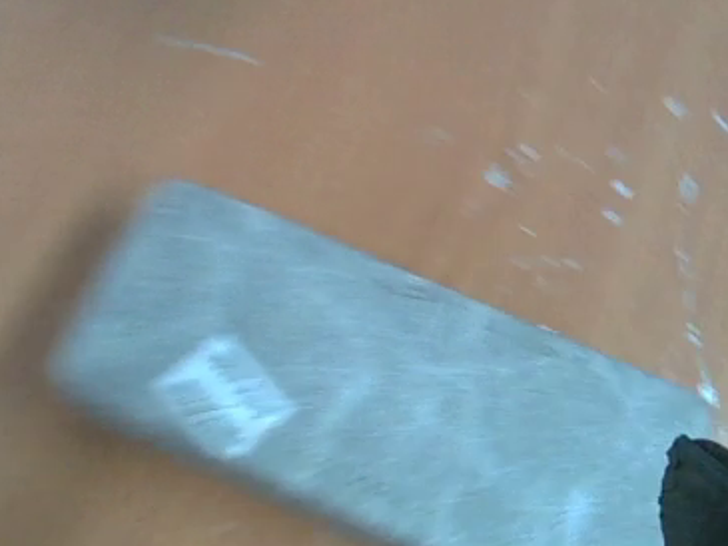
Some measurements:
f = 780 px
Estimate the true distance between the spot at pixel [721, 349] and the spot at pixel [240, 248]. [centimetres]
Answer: 15.6 centimetres
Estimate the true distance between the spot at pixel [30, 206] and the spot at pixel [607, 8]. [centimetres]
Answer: 23.0 centimetres
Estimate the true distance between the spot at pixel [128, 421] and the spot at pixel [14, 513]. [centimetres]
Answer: 4.6 centimetres
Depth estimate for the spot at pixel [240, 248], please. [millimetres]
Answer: 208 millimetres
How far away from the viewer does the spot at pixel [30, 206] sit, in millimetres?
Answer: 235 millimetres
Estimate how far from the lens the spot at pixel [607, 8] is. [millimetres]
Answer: 311 millimetres
